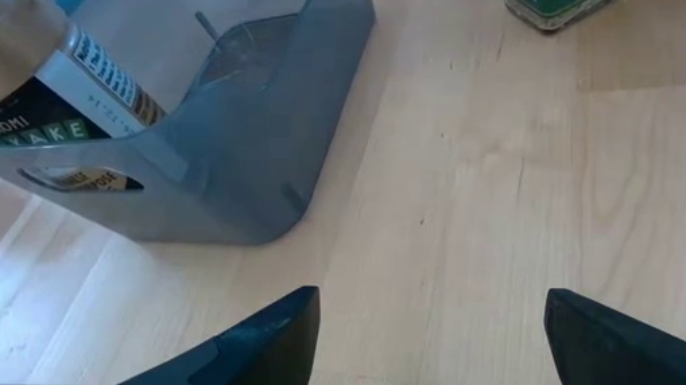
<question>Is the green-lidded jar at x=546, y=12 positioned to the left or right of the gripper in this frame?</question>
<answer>right</answer>
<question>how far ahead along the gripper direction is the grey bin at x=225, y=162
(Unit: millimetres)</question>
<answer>62 mm</answer>
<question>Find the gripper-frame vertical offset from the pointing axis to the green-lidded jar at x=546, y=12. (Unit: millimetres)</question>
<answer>up by 84 mm</answer>
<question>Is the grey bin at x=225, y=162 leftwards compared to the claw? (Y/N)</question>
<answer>Y</answer>
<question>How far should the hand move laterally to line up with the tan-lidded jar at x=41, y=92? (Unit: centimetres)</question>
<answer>left by 13.2 cm</answer>
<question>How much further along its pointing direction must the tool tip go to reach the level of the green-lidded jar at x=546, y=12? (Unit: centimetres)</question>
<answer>13.8 cm</answer>
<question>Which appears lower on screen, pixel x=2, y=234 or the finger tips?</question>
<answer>the finger tips</answer>
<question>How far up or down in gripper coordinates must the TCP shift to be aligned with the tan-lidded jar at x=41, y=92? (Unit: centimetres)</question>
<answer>up by 5.0 cm</answer>
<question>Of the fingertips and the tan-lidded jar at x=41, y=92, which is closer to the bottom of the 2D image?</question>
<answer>the fingertips</answer>
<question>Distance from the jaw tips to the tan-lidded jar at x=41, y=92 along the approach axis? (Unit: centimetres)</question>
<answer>6.6 cm</answer>
